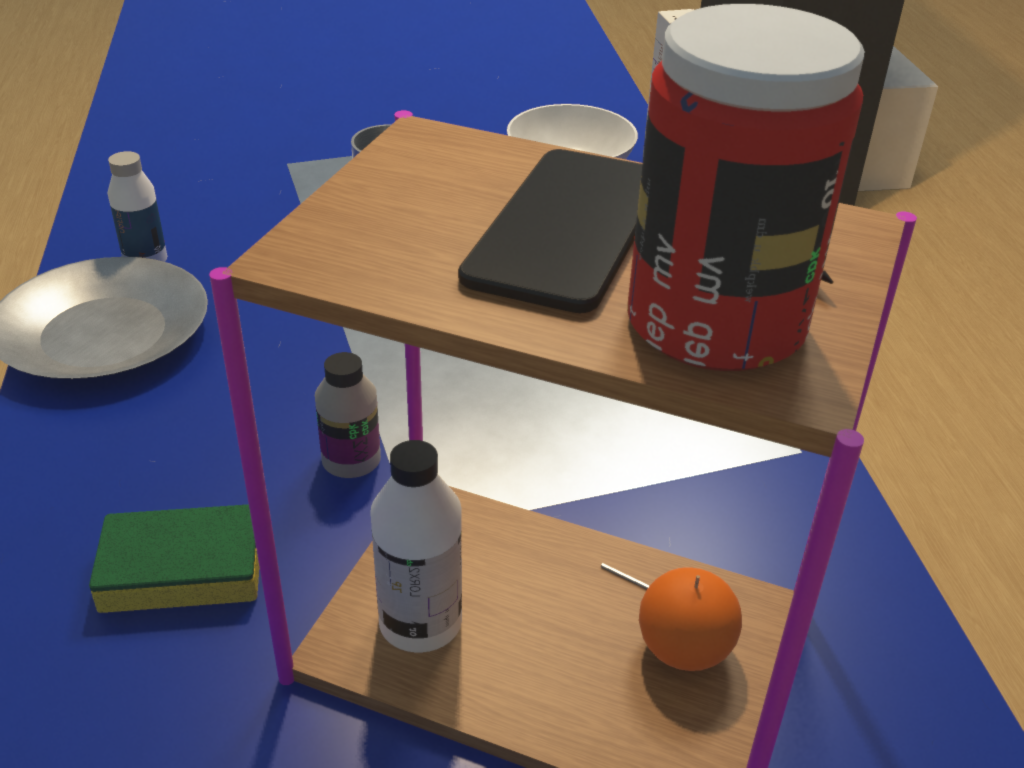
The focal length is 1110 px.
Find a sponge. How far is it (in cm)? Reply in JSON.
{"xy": [175, 559], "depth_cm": 80.9}
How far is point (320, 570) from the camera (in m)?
0.843
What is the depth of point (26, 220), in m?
2.779
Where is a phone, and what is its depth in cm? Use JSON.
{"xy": [559, 233], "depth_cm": 58.3}
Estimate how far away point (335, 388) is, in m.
0.879
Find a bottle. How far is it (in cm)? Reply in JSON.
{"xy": [347, 418], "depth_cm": 88.4}
